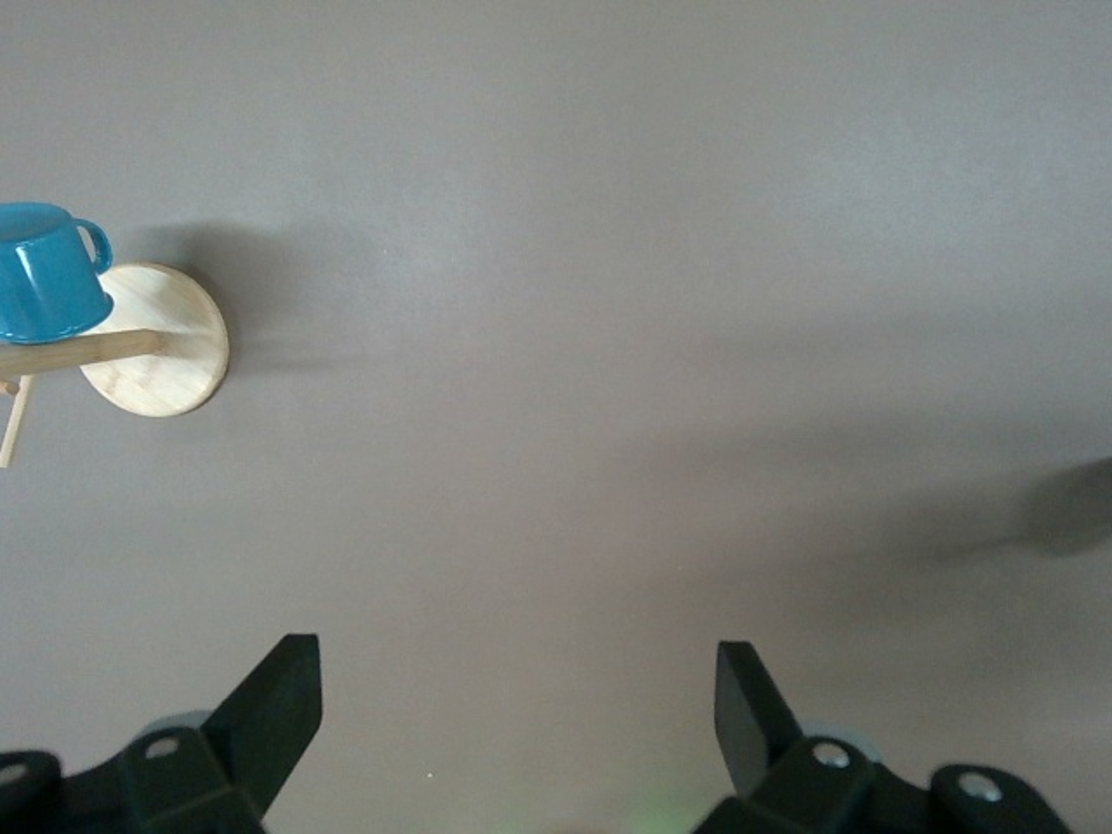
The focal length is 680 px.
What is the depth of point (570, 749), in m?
0.659
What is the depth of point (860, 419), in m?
0.584
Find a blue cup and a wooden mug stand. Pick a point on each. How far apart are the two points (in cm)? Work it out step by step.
Blue cup: at (52, 296), depth ≈ 43.5 cm
Wooden mug stand: at (157, 357), depth ≈ 57.1 cm
Gap across the image ≈ 3.0 cm
Depth gap = 57.1 - 43.5 = 13.6 cm
Straight-line distance = √(gap across the image² + depth gap²) = √(3.0² + 13.6²) = 13.9 cm
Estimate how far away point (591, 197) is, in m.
0.549
